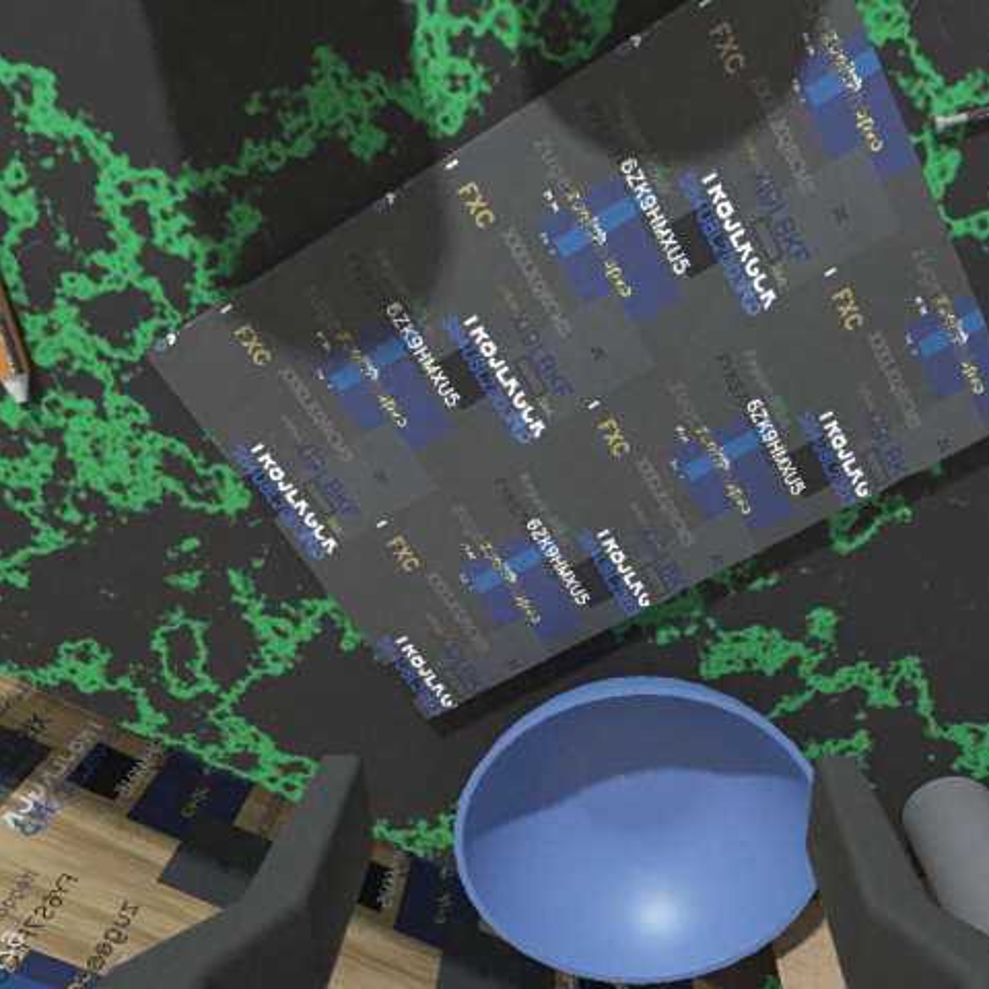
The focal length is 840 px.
**Question:** Would the book remain out ahead of the end effector after it moves 3.1 in forward?
**Answer:** yes

**Question:** With respect to the TCP, which is closer, the bolt or the spot at pixel <955, 769>?
**Answer:** the bolt

**Question:** The bowl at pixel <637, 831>: still ahead of the fingertips after they advance 10 in in the direction they face?
**Answer:** no

**Question:** Before grasping the bowl, what lateral and vertical alignment move is needed in inches? Roughly is fine.
**Answer:** right: 1 in; down: 7 in

**Question:** Please report the left/right offset of the spot at pixel <262, 755> from the gripper. I need it in inches. Roughly is fine.
**Answer:** left: 5 in

**Question:** Up or down in the image to point at the book?
**Answer:** up

**Question:** Ignoring left-right and up-down, how far ahead of the fingers along the gripper's pointing direction is the spot at pixel <262, 755> in inches? Roughly is fine.
**Answer:** ~7 in

